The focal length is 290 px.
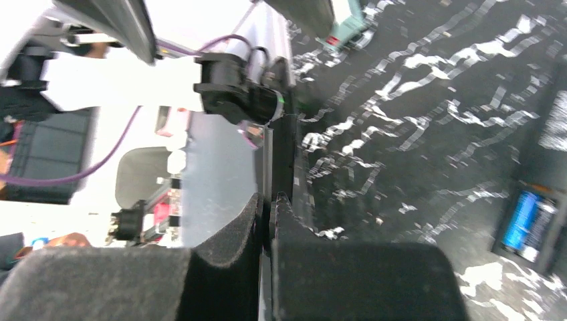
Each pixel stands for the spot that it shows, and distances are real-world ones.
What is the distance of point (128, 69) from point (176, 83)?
0.062 metres

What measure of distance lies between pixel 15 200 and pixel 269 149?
2.362 meters

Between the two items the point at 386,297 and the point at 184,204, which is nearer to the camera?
the point at 386,297

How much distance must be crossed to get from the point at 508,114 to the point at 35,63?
1.710ft

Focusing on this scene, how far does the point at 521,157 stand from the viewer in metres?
0.228

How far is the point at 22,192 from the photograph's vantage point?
1816 millimetres

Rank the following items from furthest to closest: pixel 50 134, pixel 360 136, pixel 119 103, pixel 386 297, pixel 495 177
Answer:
pixel 50 134 → pixel 119 103 → pixel 360 136 → pixel 495 177 → pixel 386 297

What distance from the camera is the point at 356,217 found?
34.0 centimetres

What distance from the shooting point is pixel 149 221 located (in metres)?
0.964

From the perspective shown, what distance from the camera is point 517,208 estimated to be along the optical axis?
223 millimetres

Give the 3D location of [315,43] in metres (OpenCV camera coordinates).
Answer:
(0.050, -0.191, 0.459)

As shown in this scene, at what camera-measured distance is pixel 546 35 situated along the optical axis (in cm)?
22.9

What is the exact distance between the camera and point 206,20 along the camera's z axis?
694 millimetres

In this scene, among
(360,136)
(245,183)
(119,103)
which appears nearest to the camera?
(360,136)

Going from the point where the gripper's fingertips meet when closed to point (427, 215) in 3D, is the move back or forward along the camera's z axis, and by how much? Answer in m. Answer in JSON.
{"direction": "forward", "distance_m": 0.128}

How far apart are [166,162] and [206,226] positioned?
103.6 cm

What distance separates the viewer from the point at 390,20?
0.350m

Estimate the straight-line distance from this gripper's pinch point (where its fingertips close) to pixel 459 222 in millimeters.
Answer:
197

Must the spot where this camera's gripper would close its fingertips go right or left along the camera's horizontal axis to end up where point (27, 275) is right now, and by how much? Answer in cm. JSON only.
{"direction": "left", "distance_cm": 2.0}

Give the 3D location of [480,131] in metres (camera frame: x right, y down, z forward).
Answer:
(0.174, -0.028, 0.254)

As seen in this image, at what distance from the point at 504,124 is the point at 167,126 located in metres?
0.839

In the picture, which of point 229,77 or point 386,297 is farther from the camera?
point 229,77

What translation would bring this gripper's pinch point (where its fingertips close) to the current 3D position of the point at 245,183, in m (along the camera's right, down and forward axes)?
(-0.066, 0.021, 0.403)

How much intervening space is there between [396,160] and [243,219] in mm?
251

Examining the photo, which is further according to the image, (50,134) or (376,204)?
(50,134)

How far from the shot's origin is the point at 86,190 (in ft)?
6.428

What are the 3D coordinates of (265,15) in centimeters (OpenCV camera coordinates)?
(-4.0, -31.1, 60.7)
